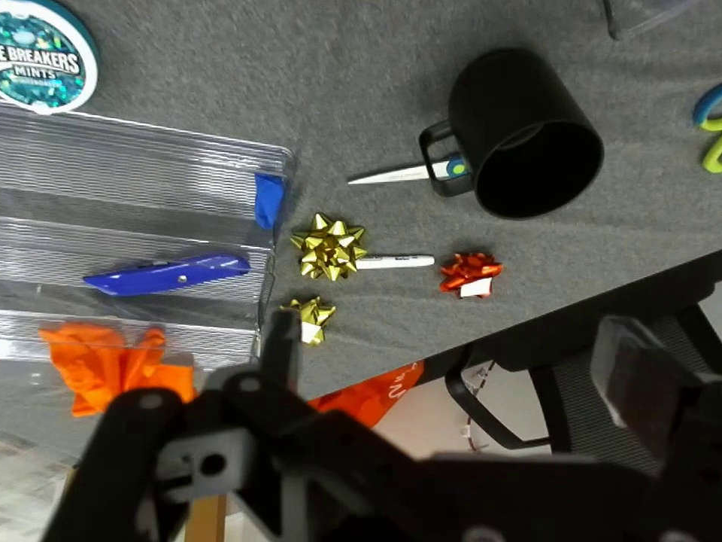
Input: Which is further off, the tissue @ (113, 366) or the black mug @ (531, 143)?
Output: the tissue
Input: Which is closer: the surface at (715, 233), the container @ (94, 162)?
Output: the container @ (94, 162)
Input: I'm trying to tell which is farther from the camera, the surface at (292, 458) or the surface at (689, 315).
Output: the surface at (689, 315)
